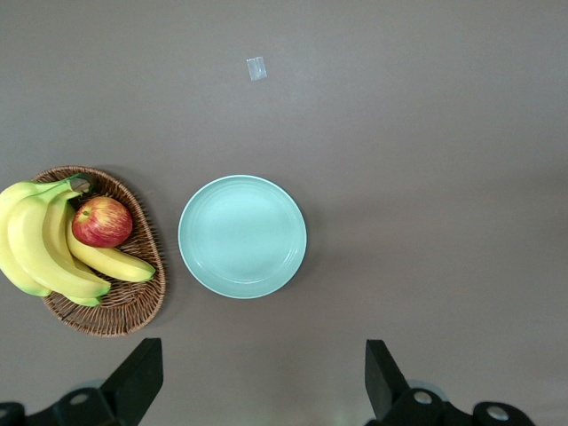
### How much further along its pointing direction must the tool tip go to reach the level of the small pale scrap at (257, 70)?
~36.1 centimetres

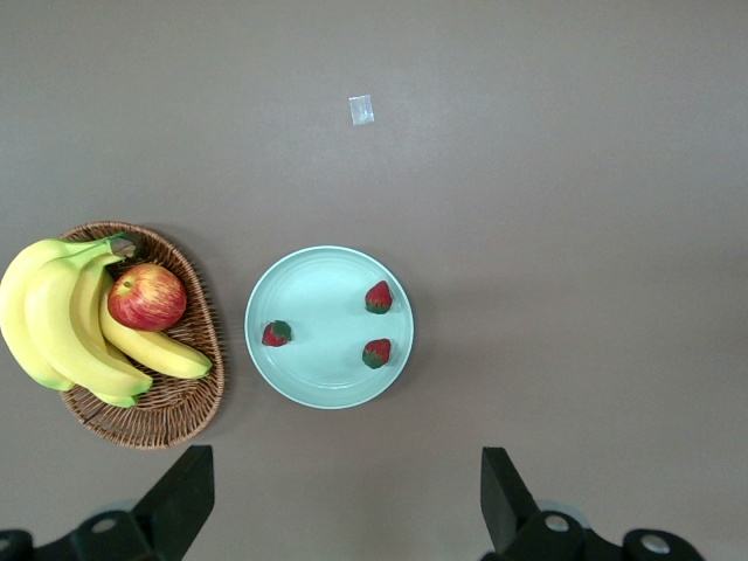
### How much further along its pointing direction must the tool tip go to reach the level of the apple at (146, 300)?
~31.2 centimetres

